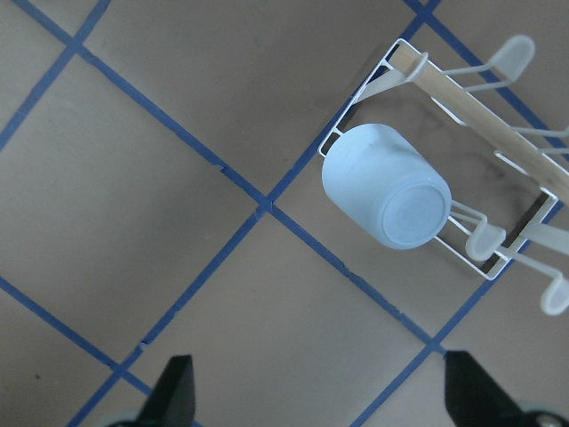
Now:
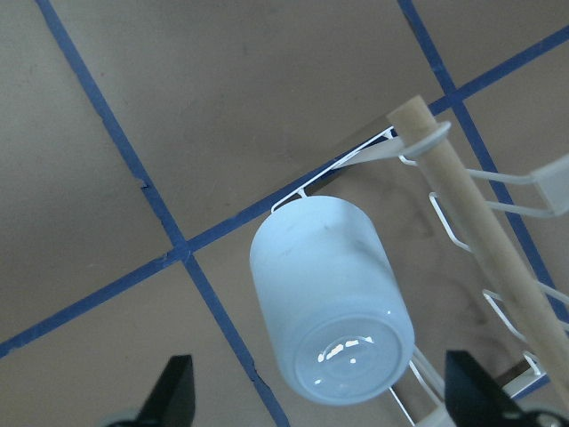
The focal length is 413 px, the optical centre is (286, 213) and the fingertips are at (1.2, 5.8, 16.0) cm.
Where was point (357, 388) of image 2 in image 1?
[424, 231]
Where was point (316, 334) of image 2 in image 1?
[390, 207]
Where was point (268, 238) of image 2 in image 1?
[334, 167]
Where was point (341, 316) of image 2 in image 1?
[402, 190]
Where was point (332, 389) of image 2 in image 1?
[409, 237]
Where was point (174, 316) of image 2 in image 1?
[277, 251]
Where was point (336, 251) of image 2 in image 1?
[383, 155]
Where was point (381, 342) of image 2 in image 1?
[430, 197]
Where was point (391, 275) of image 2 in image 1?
[423, 159]
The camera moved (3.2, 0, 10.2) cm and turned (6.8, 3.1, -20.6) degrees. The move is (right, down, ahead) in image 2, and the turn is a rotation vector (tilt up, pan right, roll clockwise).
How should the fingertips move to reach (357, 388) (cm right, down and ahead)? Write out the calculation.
Match in image 1: (424, 231)
Lens distortion: small
Corrected for the turn = (424, 231) rotated by (-6.8, -3.1, 20.6) degrees = (379, 323)
Disparity in y = 323 - 388 = -65 px
Pixels from centre = 323 - 213 = 110 px
Depth = (focal length * move down - pixels from centre * move ahead) / disparity = (413 * 0 - 110 * 10.2) / (-65) = (0 - 1122) / (-65) = -1122 / (-65) = 17.3 cm
Right of the camera = (x - centre x) * depth / focal length = (357 - 286) * 17.3 / 413 = 3.0 cm
Down from the camera = (y - centre y) * depth / focal length = (388 - 213) * 17.3 / 413 = 7.3 cm
From the fingertips = (right, down, depth) - fingertips = (3.0, 7.3, 17.3) - (1.2, 5.8, 16.0) = (1.8, 1.5, 1.3) cm
Between the fingers? maybe
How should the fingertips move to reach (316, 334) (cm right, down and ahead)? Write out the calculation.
Match in image 1: (390, 207)
Lens distortion: small
Corrected for the turn = (390, 207) rotated by (-6.8, -3.1, 20.6) degrees = (355, 288)
Disparity in y = 288 - 334 = -46 px
Pixels from centre = 288 - 213 = 75 px
Depth = (focal length * move down - pixels from centre * move ahead) / disparity = (413 * 0 - 75 * 10.2) / (-46) = (0 - 765) / (-46) = -765 / (-46) = 16.6 cm
Right of the camera = (x - centre x) * depth / focal length = (316 - 286) * 16.6 / 413 = 1.2 cm
Down from the camera = (y - centre y) * depth / focal length = (334 - 213) * 16.6 / 413 = 4.9 cm
From the fingertips = (right, down, depth) - fingertips = (1.2, 4.9, 16.6) - (1.2, 5.8, 16.0) = (0.0, -0.9, 0.6) cm
Between the fingers? maybe
